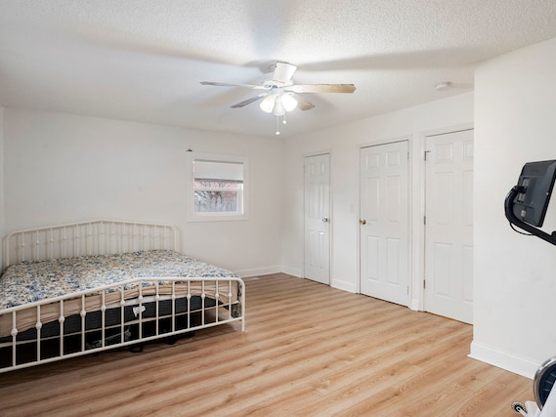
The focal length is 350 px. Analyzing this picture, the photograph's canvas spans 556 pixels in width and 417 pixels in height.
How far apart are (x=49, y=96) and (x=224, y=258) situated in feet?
10.3

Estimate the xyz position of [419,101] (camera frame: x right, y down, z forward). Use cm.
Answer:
(156, -118, 379)

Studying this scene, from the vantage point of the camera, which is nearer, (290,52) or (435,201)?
(290,52)

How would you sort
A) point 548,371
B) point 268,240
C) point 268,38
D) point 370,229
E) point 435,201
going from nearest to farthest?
point 548,371 → point 268,38 → point 435,201 → point 370,229 → point 268,240

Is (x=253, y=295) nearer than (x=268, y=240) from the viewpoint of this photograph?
Yes

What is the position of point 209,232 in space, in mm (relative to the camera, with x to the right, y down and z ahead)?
(-1067, 382, 5444)

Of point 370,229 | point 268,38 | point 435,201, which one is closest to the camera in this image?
point 268,38

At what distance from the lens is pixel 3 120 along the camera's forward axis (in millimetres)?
4101

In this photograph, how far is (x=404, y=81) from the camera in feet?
10.5

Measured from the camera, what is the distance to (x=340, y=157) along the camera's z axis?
4954 mm

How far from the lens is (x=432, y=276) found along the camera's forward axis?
12.8 feet

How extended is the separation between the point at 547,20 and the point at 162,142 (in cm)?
446

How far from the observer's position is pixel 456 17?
2082mm

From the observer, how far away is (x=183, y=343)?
3.11 m

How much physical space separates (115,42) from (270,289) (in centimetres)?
358

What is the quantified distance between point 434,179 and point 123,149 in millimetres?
4006

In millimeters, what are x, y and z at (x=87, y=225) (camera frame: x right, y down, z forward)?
(-2475, 216, 4548)

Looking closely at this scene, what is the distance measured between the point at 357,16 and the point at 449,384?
8.18ft

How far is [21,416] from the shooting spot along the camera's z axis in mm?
2047

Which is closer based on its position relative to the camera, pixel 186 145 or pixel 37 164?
pixel 37 164

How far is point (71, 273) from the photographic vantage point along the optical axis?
344 cm

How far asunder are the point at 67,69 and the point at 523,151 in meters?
3.63

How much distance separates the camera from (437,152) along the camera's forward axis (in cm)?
382
